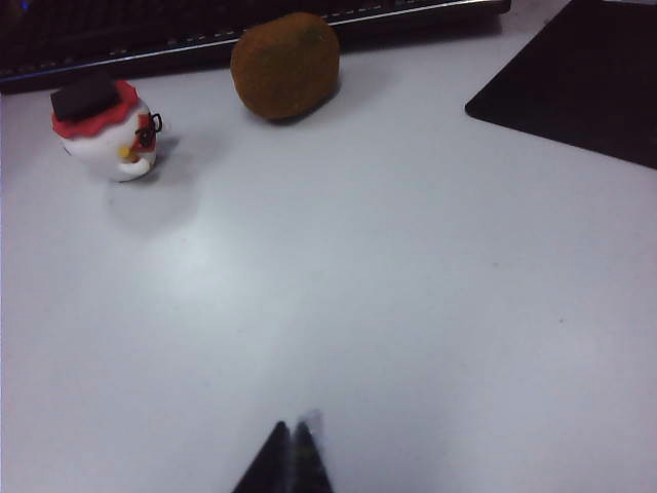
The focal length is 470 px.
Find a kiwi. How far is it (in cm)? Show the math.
Location: (285, 59)
Edge pixels: (234, 84), (338, 50)
Apparent size = √((338 − 234)² + (84 − 50)²) = 109 px
Real size ≈ 6.9 cm
Distance = focal length × real size / apparent size = 470 × 6.9 / 109 = 29.8 cm
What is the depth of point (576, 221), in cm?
20.7
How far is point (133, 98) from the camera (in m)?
0.272
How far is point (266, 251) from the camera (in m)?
0.234
